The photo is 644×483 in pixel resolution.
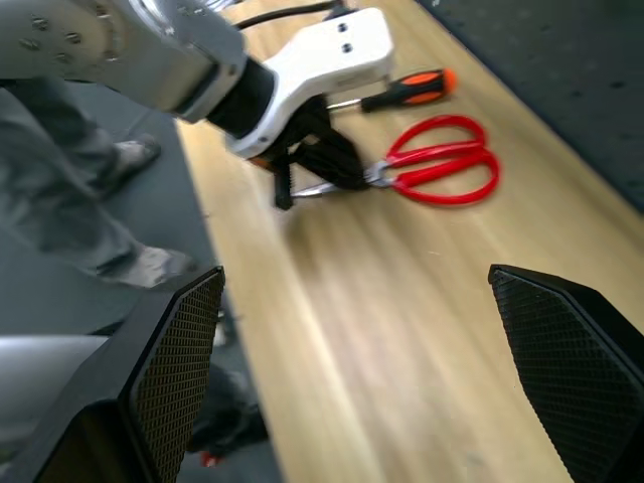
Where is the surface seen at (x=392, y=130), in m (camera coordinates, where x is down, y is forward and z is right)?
(-0.098, 0.350, 0.067)

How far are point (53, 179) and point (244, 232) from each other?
0.80 meters

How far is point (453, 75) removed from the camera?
351 millimetres

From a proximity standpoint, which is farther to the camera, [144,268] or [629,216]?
[144,268]

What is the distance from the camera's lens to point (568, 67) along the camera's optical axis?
0.28 meters

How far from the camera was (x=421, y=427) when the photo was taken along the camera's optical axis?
0.24 m

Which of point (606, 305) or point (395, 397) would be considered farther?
point (395, 397)

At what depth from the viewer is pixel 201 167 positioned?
0.37 metres

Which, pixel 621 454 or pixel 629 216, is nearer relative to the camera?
pixel 621 454

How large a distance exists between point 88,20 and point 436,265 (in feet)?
0.79

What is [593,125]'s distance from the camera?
0.28m

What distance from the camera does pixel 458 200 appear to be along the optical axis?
298 mm

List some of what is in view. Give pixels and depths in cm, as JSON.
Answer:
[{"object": "scissors", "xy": [443, 166], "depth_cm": 31.3}]

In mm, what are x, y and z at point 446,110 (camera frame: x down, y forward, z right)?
(-116, 351, 115)

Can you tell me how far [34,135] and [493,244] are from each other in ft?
3.19

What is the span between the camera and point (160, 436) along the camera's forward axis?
66mm

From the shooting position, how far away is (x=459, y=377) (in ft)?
0.81

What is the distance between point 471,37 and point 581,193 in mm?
189
